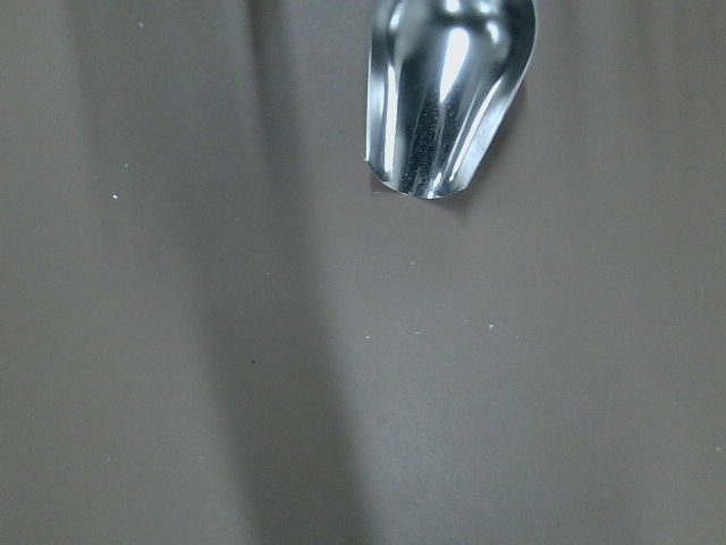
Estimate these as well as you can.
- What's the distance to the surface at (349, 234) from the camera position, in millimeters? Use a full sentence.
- From the lens, the surface at (349, 234) is about 360 millimeters away.
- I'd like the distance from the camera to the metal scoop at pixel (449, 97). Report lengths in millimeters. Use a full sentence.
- The distance from the camera to the metal scoop at pixel (449, 97) comes out to 323 millimeters.
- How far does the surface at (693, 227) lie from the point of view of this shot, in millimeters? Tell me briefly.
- The surface at (693, 227) sits 347 millimeters from the camera.
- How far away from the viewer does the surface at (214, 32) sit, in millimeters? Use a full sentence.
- The surface at (214, 32) lies at roughly 353 millimeters from the camera.
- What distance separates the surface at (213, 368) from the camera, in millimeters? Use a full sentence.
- From the look of it, the surface at (213, 368) is 372 millimeters from the camera.
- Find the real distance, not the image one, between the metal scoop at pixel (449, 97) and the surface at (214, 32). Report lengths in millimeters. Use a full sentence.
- The segment joining the metal scoop at pixel (449, 97) and the surface at (214, 32) has a length of 165 millimeters.
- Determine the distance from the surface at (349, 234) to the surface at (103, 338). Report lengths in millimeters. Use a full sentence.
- The segment joining the surface at (349, 234) and the surface at (103, 338) has a length of 192 millimeters.
